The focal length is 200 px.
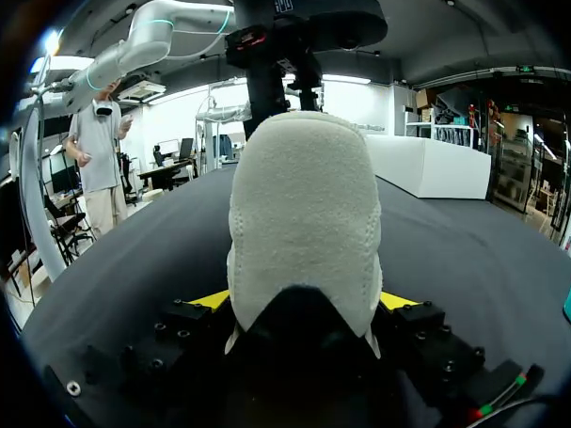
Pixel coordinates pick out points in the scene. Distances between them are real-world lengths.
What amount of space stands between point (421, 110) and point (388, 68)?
1.366 metres

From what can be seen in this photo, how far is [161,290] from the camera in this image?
0.502 ft

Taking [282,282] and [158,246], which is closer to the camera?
[282,282]

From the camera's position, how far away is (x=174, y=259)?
20.4cm

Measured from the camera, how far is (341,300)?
0.068 metres

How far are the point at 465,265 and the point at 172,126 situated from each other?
581.8cm

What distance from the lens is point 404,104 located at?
12.436ft

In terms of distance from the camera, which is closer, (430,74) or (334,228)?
(334,228)

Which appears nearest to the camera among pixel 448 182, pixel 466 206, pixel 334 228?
pixel 334 228

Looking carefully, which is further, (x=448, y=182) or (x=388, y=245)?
(x=448, y=182)

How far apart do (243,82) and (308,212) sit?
5.108 meters

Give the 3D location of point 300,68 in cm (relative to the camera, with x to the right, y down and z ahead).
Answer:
(1.0, -13.2, 14.2)

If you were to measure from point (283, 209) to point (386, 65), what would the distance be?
5528mm

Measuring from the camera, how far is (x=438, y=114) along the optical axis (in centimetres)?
253.0

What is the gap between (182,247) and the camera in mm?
228

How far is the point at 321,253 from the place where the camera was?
6.4cm

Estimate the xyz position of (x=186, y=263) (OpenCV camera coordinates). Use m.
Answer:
(-0.111, 0.054, 0.196)

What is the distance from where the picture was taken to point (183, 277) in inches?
6.87

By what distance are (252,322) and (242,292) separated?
0.049 feet

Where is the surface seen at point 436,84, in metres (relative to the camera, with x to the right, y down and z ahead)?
(3.313, -3.031, 2.735)

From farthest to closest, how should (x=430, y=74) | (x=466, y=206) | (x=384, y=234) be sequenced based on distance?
(x=430, y=74)
(x=466, y=206)
(x=384, y=234)

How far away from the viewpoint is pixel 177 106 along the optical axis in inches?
162.59

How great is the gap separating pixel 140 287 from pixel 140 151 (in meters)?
6.136
